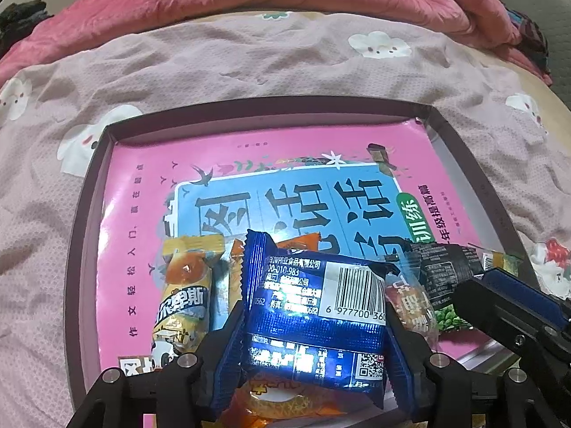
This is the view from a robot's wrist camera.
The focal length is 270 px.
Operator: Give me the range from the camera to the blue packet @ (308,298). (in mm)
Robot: Maybe 101 mm.
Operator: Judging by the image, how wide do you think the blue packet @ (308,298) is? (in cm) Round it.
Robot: 4 cm wide.
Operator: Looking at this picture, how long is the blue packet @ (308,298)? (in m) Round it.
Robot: Maybe 0.06 m.
